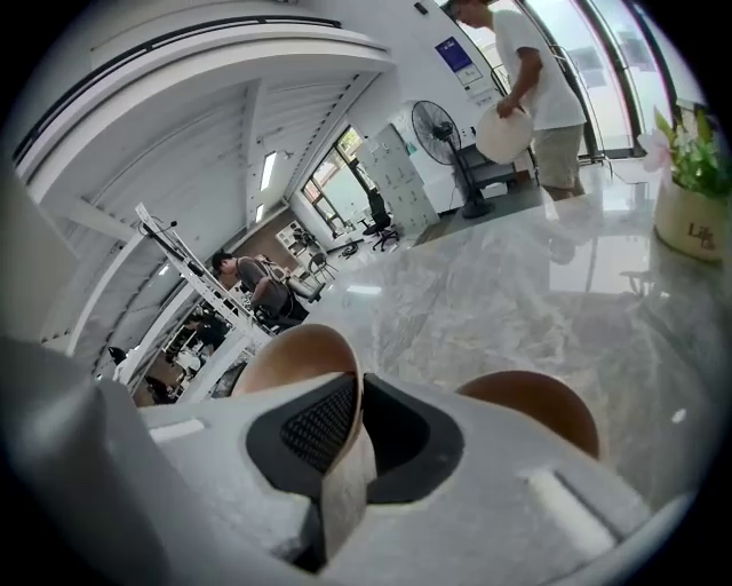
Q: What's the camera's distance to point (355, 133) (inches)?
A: 117.7 inches
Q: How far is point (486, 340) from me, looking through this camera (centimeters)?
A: 16.8 centimeters
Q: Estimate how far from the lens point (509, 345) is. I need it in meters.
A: 0.147 meters
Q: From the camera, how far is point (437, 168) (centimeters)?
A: 206.5 centimeters
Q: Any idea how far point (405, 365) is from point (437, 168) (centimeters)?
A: 279.2 centimeters
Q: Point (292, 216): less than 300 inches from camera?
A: yes
